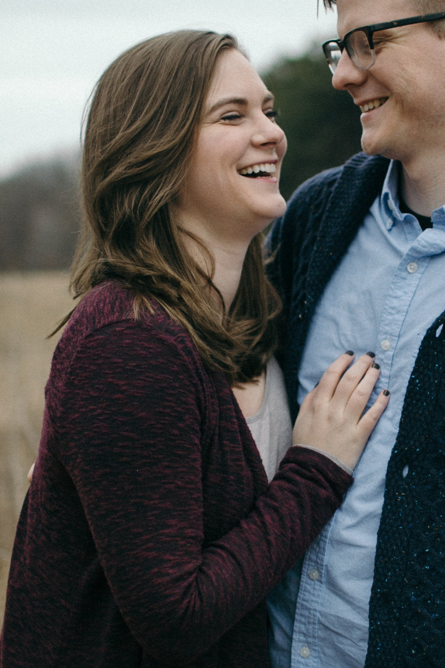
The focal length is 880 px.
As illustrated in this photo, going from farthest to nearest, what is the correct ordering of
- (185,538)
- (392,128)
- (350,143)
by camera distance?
(350,143), (392,128), (185,538)

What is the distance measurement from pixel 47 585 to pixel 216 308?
580mm

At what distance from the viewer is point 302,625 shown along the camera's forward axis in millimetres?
1616

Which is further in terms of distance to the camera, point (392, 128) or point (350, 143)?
point (350, 143)

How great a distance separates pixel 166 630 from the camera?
136 centimetres

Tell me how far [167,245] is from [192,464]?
0.46m

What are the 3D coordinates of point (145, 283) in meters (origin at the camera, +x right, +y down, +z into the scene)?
(-0.13, -0.09, 1.58)

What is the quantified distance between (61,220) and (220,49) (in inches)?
1506

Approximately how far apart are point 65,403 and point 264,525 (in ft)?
1.25

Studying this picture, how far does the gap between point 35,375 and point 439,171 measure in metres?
12.2

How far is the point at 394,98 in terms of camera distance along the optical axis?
5.46ft

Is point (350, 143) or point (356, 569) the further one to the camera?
point (350, 143)

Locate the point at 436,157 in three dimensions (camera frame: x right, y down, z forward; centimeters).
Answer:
(41, -34, 168)

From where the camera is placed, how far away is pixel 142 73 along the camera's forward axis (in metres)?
1.71

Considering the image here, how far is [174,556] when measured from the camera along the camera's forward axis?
1361 millimetres

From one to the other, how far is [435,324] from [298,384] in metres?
0.38

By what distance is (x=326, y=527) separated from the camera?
1.60 meters

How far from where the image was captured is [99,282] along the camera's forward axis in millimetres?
1657

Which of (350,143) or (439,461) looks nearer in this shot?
(439,461)

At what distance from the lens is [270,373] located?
70.7 inches

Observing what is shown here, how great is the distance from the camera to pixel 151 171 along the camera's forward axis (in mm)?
1659

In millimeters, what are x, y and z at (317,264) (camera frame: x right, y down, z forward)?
(199, -143, 1837)

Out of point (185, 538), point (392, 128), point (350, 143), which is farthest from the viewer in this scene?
point (350, 143)
